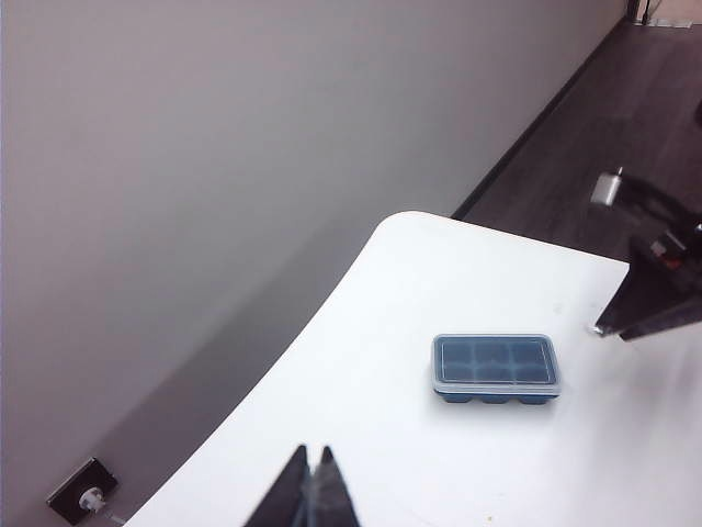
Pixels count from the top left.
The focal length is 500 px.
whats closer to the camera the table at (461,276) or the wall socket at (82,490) table
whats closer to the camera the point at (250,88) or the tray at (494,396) tray at (494,396)
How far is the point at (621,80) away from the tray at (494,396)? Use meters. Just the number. 2.566
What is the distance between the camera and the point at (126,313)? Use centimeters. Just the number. 77.1
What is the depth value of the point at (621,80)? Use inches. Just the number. 97.9
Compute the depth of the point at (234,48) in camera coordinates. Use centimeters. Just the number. 79.0
